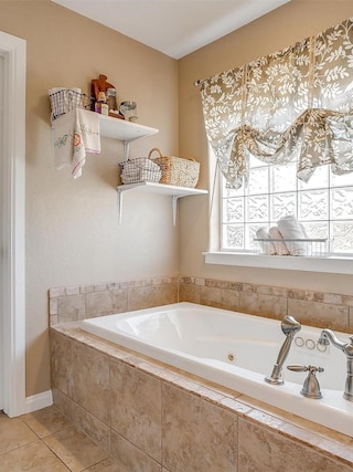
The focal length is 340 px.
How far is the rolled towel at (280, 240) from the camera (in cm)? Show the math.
Opposite edges: (271, 227), (285, 255)
Real size ≈ 19.6 cm
Apparent size = √((285 − 271)² + (255 − 227)²) = 31 px
Depth = focal length × real size / apparent size = 340 × 19.6 / 31 = 215.0 cm
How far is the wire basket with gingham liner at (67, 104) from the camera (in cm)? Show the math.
Opposite edges: (49, 104), (87, 104)
Real size ≈ 22.0 cm
Apparent size = 87 − 49 = 38 px
Depth = focal length × real size / apparent size = 340 × 22.0 / 38 = 196.8 cm
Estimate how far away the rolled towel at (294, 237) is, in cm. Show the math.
Opposite edges: (284, 215), (303, 255)
Real size ≈ 26.4 cm
Apparent size = √((303 − 284)² + (255 − 215)²) = 44 px
Depth = focal length × real size / apparent size = 340 × 26.4 / 44 = 204.0 cm
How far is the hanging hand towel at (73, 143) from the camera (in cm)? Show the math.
Opposite edges: (75, 108), (75, 178)
Real size ≈ 39.7 cm
Apparent size = 178 − 108 = 70 px
Depth = focal length × real size / apparent size = 340 × 39.7 / 70 = 192.8 cm
